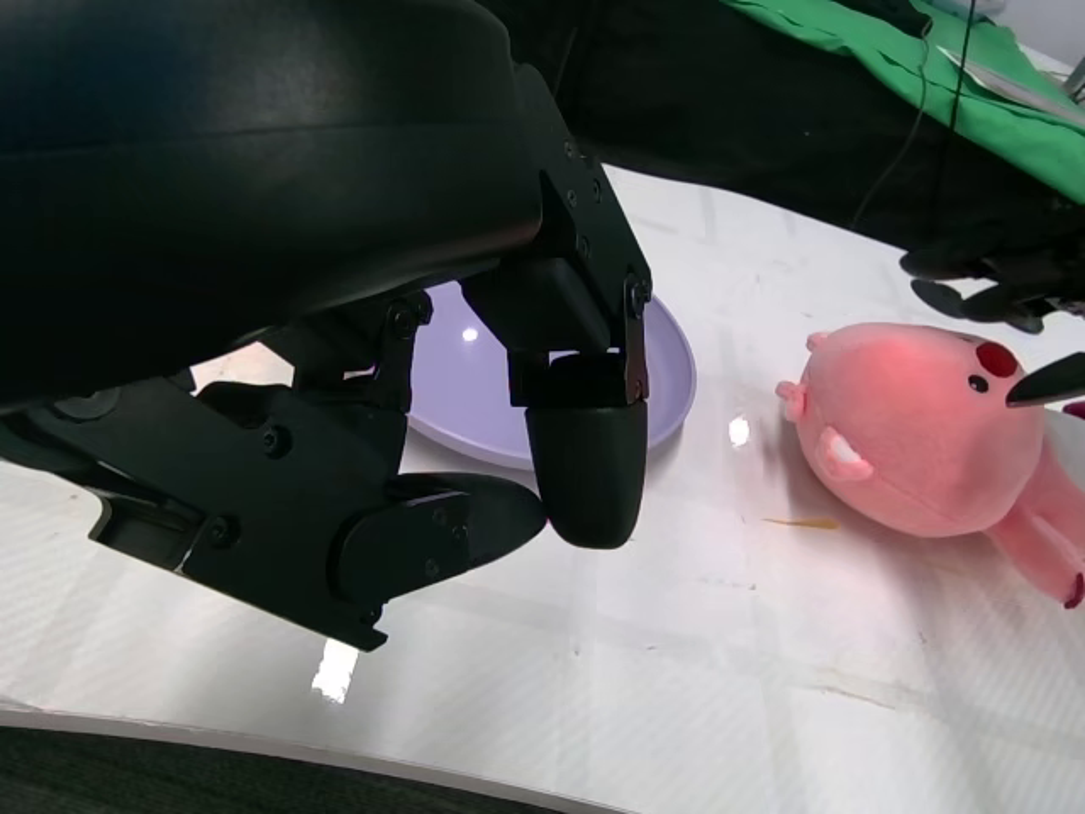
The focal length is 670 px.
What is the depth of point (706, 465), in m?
0.354
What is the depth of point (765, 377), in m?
0.428
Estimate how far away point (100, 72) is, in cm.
4.7
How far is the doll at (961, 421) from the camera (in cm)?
31.9
